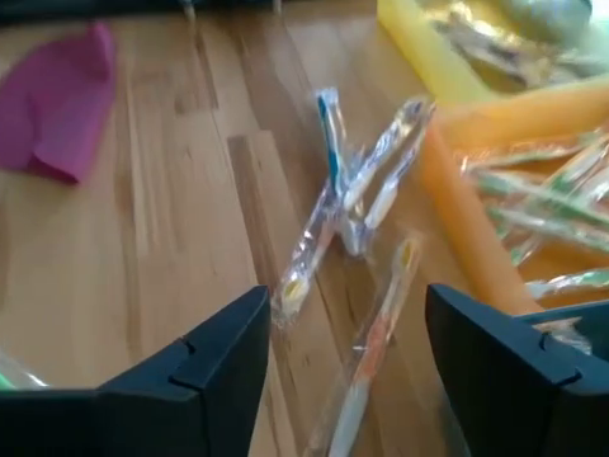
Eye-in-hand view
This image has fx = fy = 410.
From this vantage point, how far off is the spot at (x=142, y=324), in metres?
0.298 m
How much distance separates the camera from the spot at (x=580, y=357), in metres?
0.065 m
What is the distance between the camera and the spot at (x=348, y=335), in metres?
0.299 m
